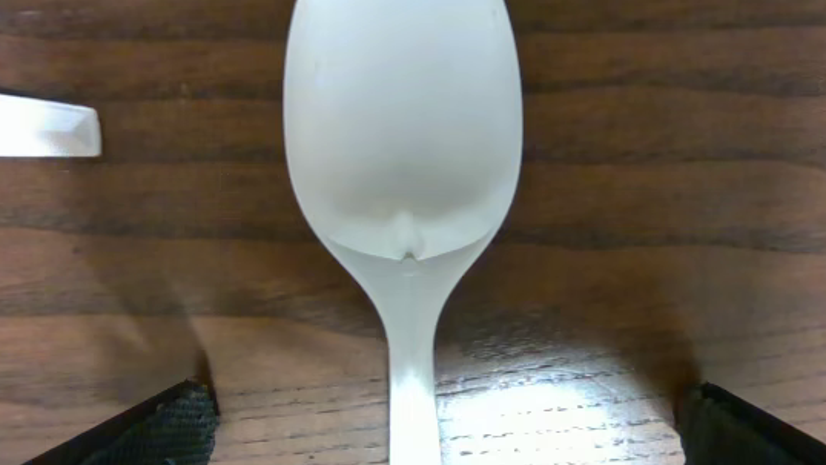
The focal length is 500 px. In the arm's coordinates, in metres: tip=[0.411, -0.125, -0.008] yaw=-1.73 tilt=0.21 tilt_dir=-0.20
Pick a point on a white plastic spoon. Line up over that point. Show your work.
White plastic spoon: pixel (404, 100)
Where the gripper would land: (436, 410)
Gap right in the picture ≈ -0.005 m
Gap up in the picture ≈ 0.057 m
Picture right, in the arm's axes = (cos(yaw), sin(yaw)) = (cos(-1.73), sin(-1.73)) = (-0.159, -0.987)
Picture up, in the arm's axes = (-sin(yaw), cos(yaw)) = (0.987, -0.159)
Move = gap right × picture right + gap up × picture up = -0.005 × (-0.159, -0.987) + 0.057 × (0.987, -0.159) = (0.057, -0.004) m
Target = tip + move = (0.411, -0.125) + (0.057, -0.004) = (0.468, -0.129) m
Length of the move = √(0.057² + (-0.004)²) = 0.057 m
Lined up before the move (within 0.02 m)? 0.057 ≥ 0.02, so no
